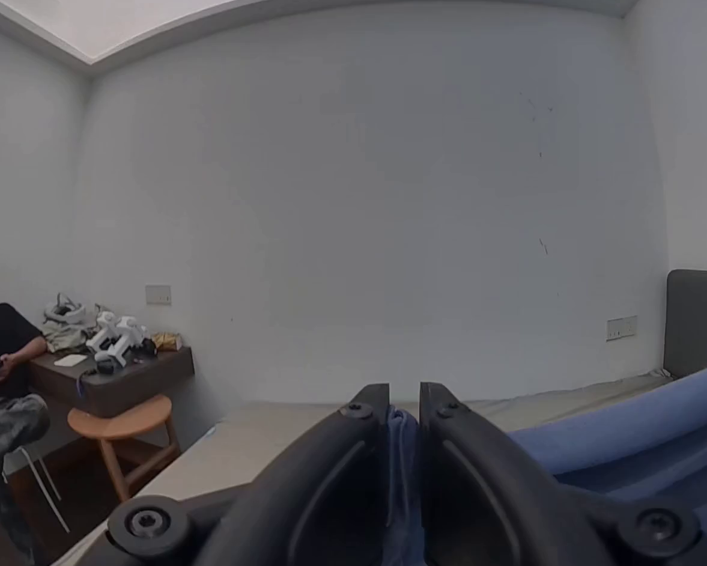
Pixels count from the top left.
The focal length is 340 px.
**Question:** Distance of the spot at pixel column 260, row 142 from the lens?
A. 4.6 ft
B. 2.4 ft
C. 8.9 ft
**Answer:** A.

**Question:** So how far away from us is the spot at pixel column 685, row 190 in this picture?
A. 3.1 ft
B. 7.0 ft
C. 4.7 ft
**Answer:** A.

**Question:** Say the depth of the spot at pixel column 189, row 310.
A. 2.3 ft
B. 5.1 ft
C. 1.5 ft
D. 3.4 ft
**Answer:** B.

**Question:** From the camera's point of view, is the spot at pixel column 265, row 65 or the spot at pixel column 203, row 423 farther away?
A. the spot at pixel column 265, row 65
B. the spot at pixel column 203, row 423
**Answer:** B.

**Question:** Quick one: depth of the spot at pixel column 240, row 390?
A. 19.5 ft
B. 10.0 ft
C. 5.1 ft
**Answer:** C.

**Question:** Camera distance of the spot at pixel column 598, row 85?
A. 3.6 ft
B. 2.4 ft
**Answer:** A.

